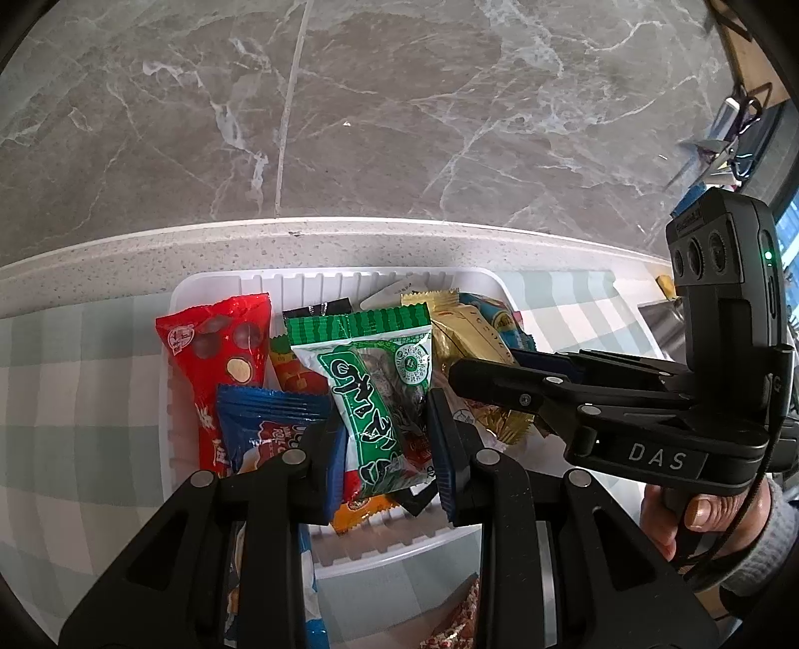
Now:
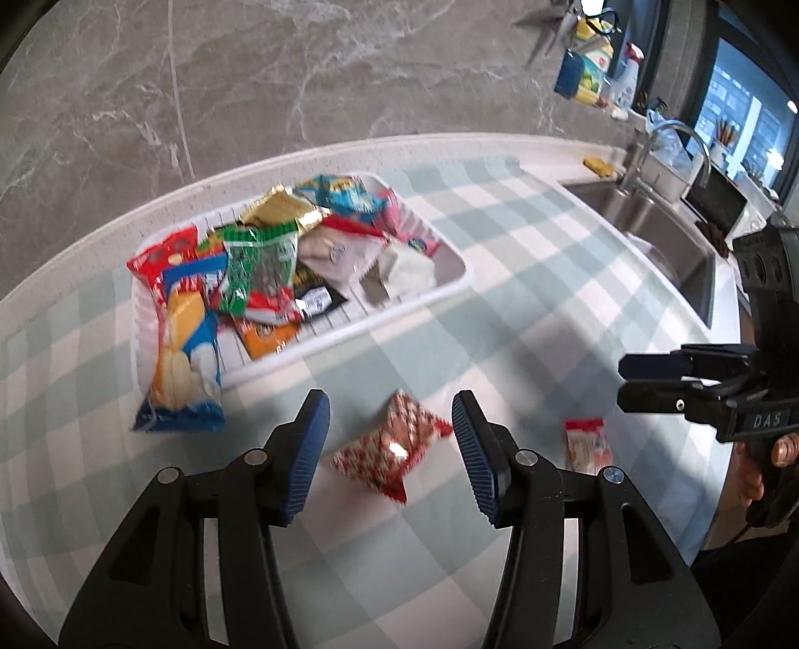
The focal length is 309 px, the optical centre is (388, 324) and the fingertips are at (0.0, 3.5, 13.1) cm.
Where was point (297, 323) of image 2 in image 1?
[394, 497]
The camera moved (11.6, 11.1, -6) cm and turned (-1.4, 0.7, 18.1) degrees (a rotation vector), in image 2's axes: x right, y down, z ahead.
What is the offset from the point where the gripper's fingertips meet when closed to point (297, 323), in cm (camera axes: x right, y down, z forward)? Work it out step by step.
Same point in image 1: (394, 497)
Lens distortion: too large to triangulate
Estimated depth ≈ 25.3 cm
Right of the camera ≈ -7.7 cm
Down from the camera ≈ -0.1 cm
From the fingertips = (right, down, depth) - fingertips = (-7.7, -0.1, 25.3) - (0.0, 3.5, 13.1) = (-7.7, -3.6, 12.2) cm
Would closing now pinch that exact spot? no
